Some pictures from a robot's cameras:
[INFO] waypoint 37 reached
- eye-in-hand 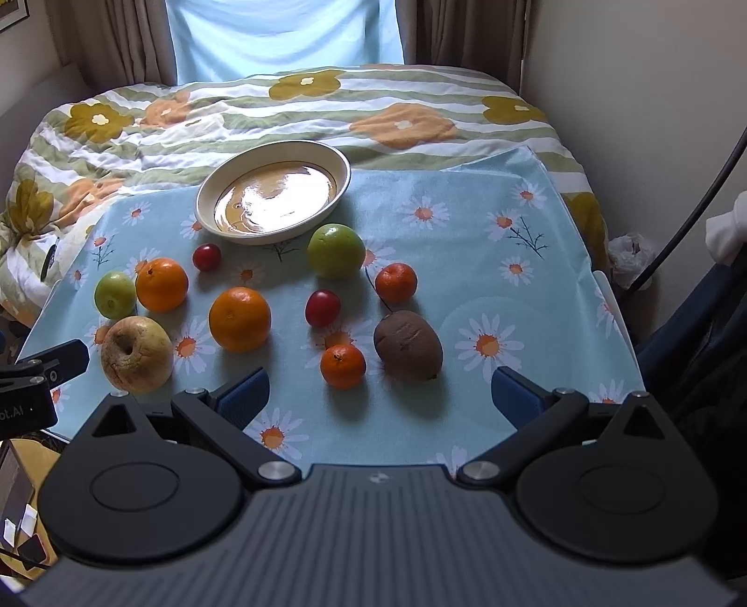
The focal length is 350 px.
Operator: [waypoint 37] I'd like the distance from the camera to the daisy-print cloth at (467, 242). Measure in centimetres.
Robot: 37.9
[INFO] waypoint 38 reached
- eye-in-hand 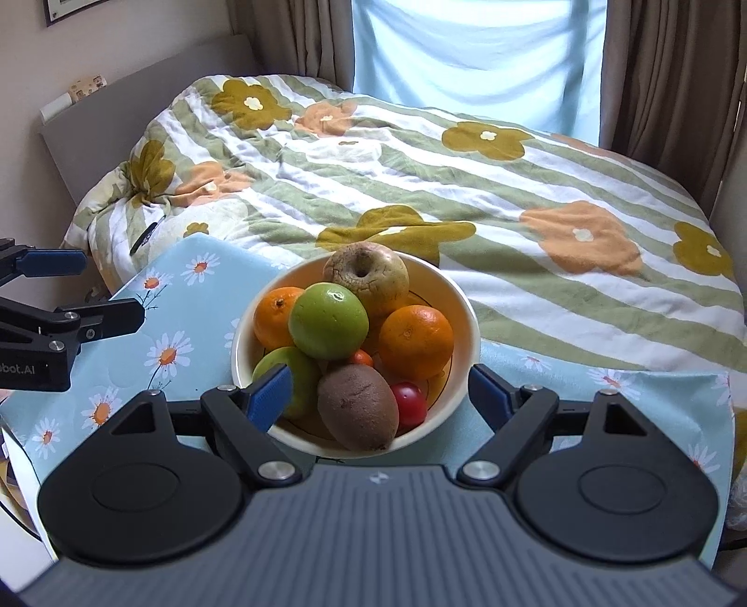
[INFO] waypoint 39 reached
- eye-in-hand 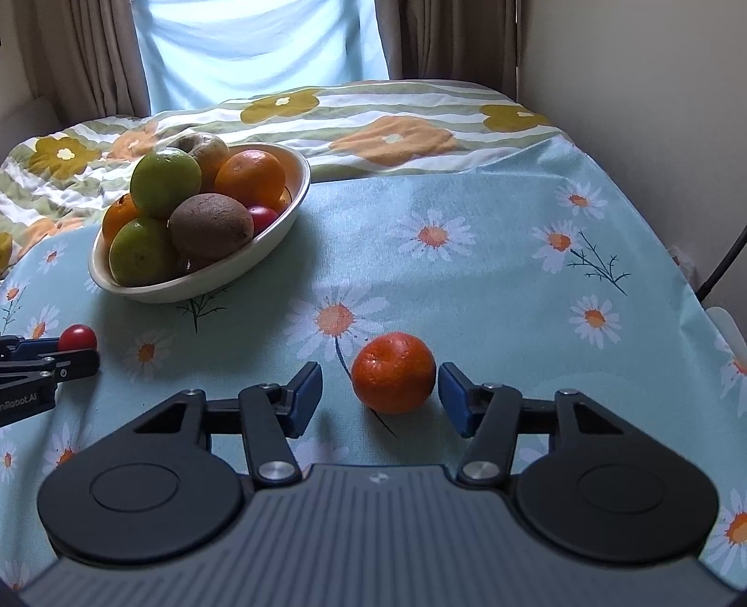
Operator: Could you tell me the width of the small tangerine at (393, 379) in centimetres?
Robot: 3.8
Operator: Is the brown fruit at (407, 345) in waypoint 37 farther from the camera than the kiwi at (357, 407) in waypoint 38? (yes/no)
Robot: Yes
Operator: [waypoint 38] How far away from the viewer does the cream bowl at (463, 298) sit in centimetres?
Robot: 28.6
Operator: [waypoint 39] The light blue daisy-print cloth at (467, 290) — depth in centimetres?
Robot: 21.2
